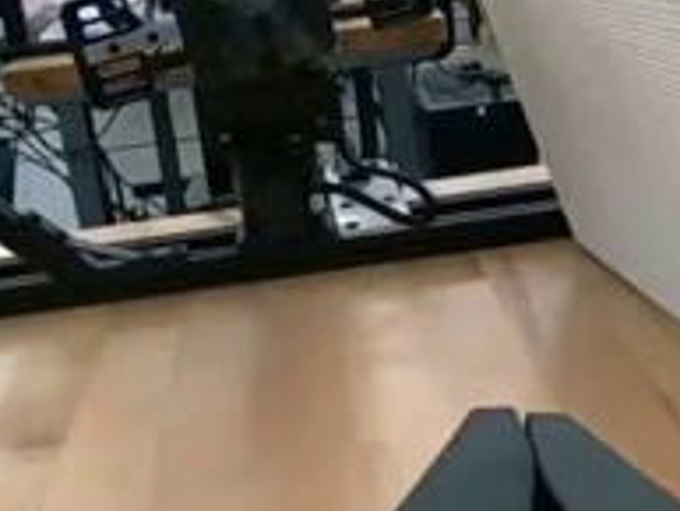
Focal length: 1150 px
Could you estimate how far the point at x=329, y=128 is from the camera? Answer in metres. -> 0.748 metres.
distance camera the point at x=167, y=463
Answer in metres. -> 0.526 metres.
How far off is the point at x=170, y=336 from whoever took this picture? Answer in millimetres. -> 690 millimetres.
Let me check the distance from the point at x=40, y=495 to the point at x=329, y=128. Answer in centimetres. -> 32.7 centimetres.
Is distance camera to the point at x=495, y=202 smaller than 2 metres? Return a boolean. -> True
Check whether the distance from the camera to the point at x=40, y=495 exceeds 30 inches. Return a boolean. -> False
